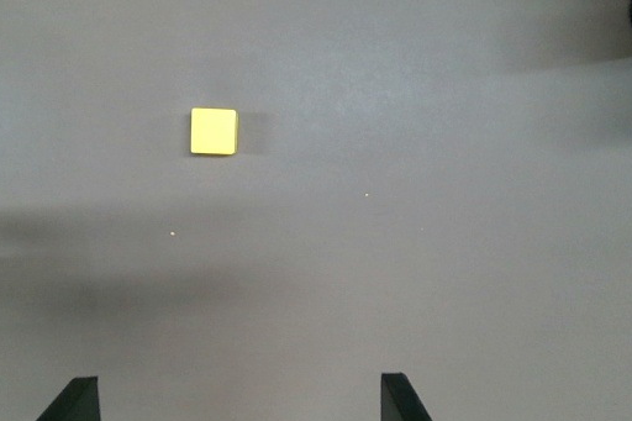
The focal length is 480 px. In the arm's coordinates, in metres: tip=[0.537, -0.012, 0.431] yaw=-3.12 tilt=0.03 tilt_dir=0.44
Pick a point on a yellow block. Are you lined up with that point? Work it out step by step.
Yellow block: pixel (215, 126)
Going straight down, the gripper lands at: (269, 212)
Gap right in the picture ≈ -0.057 m
Gap up in the picture ≈ 0.104 m
Picture right, in the arm's axes = (cos(yaw), sin(yaw)) = (cos(-3.12), sin(-3.12)) = (-1.000, -0.022)
Picture up, in the arm's axes = (-sin(yaw), cos(yaw)) = (0.022, -1.000)
Move = gap right × picture right + gap up × picture up = -0.057 × (-1.000, -0.022) + 0.104 × (0.022, -1.000) = (0.059, -0.103) m
Target = tip + move = (0.537, -0.012) + (0.059, -0.103) = (0.596, -0.115) m
Distance to move = √(0.059² + (-0.103)²) = 0.119 m
Lined up (within 0.02 m)? 0.119 ≥ 0.02, so no
